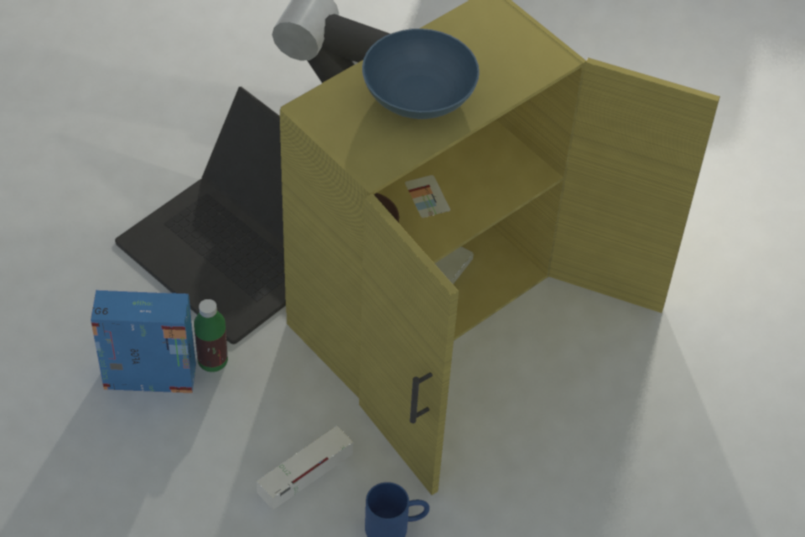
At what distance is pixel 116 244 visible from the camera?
3171 mm

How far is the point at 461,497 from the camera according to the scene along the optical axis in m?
2.864

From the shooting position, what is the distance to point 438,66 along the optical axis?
2682 mm

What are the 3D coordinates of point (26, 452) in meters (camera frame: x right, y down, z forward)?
(-0.653, 0.320, 2.888)

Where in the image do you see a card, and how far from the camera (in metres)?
(427, 196), 2.897 metres

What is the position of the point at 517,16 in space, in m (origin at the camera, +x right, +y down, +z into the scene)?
(0.193, -0.421, 2.777)

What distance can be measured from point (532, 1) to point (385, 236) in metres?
1.278

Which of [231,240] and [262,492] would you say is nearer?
[262,492]

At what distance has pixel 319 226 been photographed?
2735mm

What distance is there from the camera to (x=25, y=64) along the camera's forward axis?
3.466 metres

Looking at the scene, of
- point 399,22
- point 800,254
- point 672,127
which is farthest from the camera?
point 399,22

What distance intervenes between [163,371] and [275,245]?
0.382 m

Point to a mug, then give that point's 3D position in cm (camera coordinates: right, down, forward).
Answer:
(390,510), at (-2.1, 41.3, 283.8)

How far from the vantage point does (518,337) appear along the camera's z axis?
121.16 inches

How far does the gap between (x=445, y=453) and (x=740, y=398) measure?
0.553m

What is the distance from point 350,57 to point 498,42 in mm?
498

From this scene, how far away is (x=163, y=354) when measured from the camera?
2.882 m

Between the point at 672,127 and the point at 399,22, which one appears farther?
the point at 399,22

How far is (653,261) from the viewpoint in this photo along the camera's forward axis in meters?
3.019
